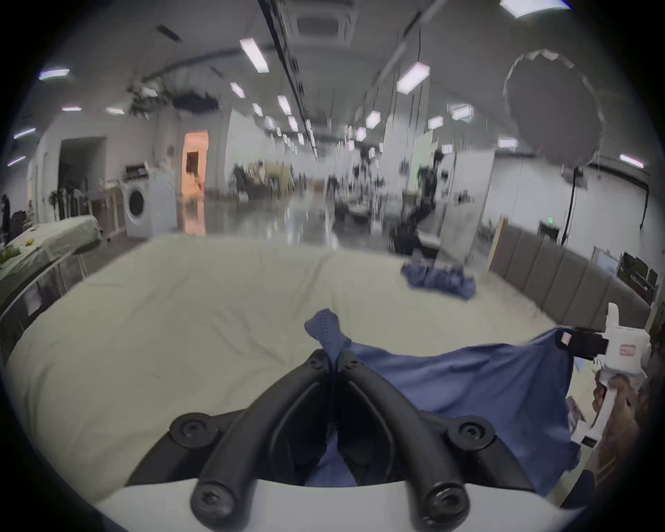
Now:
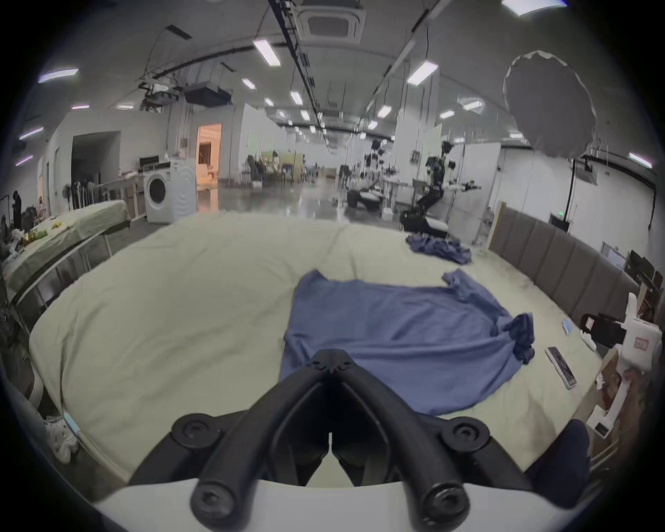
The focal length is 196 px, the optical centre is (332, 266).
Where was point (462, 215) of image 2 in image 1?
[455, 229]
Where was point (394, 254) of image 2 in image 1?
[388, 289]
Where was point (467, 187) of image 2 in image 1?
[460, 200]
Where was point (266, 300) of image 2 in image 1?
[212, 392]
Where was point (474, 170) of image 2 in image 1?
[465, 181]
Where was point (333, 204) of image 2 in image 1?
[320, 218]
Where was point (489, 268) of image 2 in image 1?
[496, 300]
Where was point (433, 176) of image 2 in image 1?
[424, 188]
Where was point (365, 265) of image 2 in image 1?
[351, 320]
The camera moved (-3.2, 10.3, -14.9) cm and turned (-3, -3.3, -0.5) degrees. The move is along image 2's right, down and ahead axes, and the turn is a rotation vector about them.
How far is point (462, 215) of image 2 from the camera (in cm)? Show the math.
In image 1: (455, 229)
Lens distortion: too large to triangulate
Depth by eye ≈ 281.1 cm
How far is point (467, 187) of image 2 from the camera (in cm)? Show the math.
In image 1: (460, 200)
Lens distortion: too large to triangulate
Depth by eye ≈ 213.2 cm
